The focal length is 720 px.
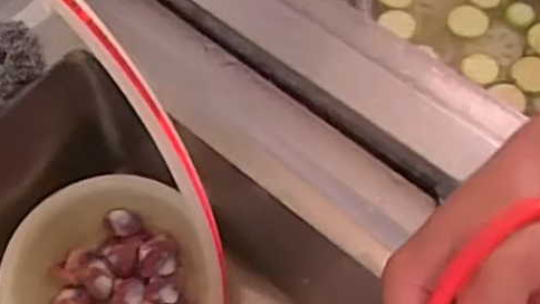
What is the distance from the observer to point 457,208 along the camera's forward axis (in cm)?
32.0

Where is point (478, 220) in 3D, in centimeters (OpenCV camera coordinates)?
(8.8, 2.9, 31.1)

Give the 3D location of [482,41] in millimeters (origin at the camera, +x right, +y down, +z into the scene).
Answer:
(272, -141, 960)

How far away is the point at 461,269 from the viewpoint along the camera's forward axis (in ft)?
1.01

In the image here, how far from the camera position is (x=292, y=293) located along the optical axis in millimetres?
862

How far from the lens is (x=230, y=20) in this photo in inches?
28.19

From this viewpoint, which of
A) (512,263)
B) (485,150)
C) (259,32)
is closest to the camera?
(512,263)

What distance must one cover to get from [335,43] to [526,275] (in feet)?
1.40

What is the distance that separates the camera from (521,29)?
37.92 inches

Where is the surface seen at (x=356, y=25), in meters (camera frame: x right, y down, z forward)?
(0.084, -0.123, 0.720)

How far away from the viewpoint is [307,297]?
2.833ft

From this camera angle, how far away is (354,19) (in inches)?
28.40

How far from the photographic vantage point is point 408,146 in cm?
65.5

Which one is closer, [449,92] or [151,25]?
[449,92]

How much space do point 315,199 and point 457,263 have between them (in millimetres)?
344

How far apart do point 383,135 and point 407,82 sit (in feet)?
0.20

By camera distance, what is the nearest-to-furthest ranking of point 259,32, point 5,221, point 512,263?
point 512,263 < point 259,32 < point 5,221

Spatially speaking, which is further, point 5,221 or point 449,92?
point 5,221

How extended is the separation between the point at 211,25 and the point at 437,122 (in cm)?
24.1

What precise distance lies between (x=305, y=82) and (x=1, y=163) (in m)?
0.51

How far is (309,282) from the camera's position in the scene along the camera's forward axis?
0.86 m

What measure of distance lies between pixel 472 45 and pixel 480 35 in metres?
0.02
